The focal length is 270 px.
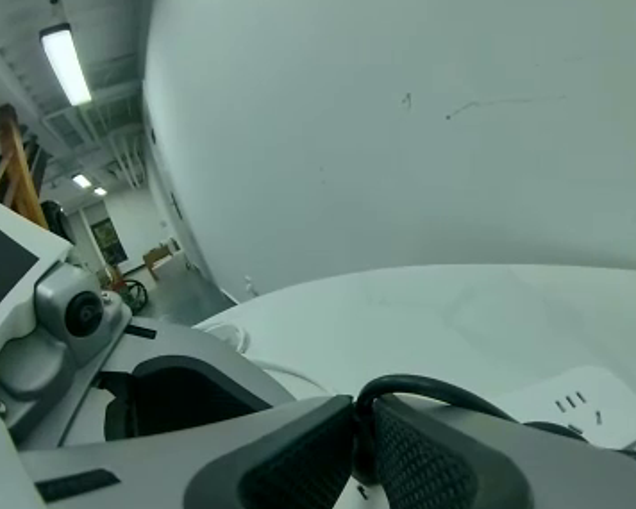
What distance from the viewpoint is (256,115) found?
2.204ft

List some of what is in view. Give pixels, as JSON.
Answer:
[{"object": "black cord", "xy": [420, 384]}]

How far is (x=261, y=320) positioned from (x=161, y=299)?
12.256ft

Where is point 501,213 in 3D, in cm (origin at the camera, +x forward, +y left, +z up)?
(27.9, -21.9, 5.2)

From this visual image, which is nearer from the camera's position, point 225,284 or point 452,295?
point 452,295

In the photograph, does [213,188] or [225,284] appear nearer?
[213,188]

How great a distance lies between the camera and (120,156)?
379.2cm

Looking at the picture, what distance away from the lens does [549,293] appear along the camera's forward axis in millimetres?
193

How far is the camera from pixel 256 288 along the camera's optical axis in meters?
1.436

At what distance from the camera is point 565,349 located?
13.8cm

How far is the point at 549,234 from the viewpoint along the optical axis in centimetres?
23.7

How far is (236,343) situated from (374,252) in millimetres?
317

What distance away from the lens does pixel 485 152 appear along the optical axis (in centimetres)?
26.6

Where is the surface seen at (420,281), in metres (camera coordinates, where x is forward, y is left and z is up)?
(0.299, -0.119, -0.031)

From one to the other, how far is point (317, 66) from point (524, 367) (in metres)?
0.517

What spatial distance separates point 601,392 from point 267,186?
2.676 ft

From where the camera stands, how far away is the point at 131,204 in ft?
13.442

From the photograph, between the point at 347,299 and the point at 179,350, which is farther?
the point at 347,299
